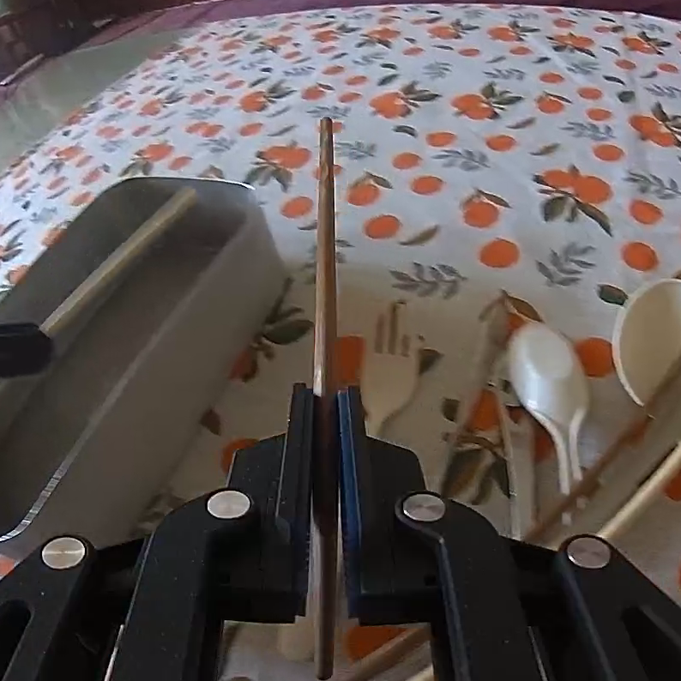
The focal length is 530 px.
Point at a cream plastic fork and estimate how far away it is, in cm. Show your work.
Pixel: (387, 369)
Edges: (362, 365), (418, 374)
Apparent size = √((418 − 362)² + (374 − 365)²) = 57 px
True size ≈ 2.5 cm
Depth = focal length × true size / apparent size = 530 × 2.5 / 57 = 23.2 cm
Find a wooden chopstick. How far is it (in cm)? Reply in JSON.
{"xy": [325, 303], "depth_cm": 15.3}
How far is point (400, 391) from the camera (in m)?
0.220
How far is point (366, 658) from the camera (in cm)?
14.4
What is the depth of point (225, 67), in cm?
57.7
